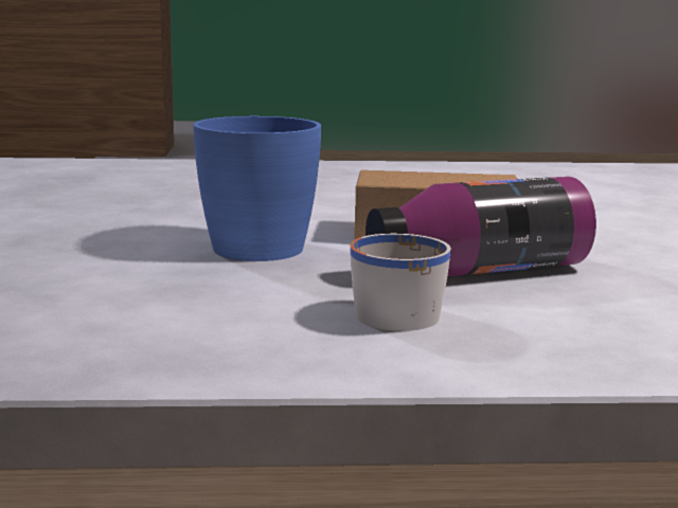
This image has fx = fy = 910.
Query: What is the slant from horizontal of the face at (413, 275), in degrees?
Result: 86 deg
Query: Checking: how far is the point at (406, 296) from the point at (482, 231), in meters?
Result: 0.089 meters
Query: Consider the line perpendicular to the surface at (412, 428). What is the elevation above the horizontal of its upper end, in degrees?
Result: 0 deg
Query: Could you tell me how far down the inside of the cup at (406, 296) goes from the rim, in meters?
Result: 0.034 meters
